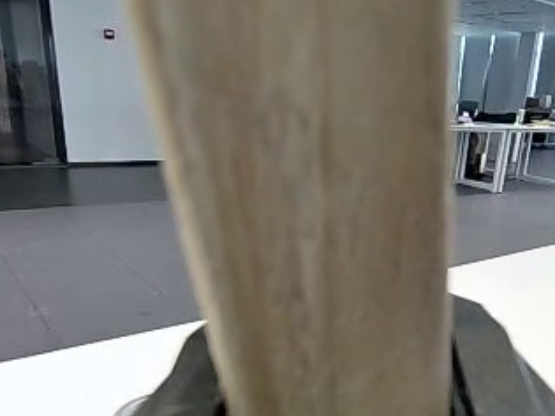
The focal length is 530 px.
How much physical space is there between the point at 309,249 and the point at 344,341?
1.0 centimetres

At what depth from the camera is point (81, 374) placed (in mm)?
415

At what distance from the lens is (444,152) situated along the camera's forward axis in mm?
54

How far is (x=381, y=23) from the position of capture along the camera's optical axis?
0.051 meters

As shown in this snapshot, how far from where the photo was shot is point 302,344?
0.180 ft

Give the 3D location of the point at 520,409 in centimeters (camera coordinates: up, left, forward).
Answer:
(-2.2, -2.6, 5.2)

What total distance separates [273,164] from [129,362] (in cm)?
41.3

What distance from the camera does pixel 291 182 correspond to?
0.055m

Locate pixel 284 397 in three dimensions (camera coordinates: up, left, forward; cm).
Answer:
(-2.0, -0.1, 5.6)

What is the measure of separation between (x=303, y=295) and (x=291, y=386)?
1.0 cm

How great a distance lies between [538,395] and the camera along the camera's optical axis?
2.11 inches

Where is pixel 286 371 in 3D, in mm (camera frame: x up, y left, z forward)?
(-17, -1, 55)

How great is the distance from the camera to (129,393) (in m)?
0.389

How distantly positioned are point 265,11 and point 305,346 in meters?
0.032

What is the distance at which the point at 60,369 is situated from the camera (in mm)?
421

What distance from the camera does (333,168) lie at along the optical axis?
5.4cm
